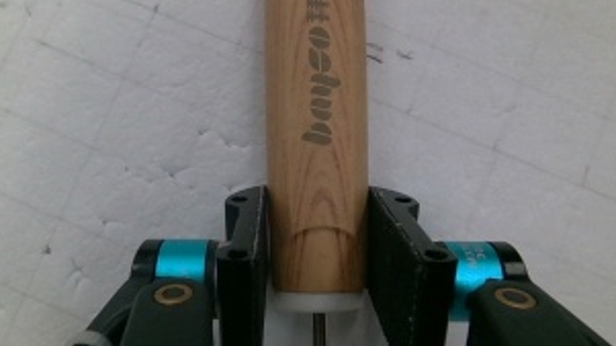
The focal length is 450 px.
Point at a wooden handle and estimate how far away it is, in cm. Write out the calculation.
Location: (314, 7)
Opposite edges: (269, 124), (365, 124)
Apparent size = 365 − 269 = 96 px
Real size ≈ 1.9 cm
Depth = focal length × real size ÷ apparent size = 450 × 1.9 ÷ 96 = 8.9 cm
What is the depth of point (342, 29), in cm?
8.6
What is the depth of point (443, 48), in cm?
11.7
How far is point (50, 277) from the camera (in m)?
0.111
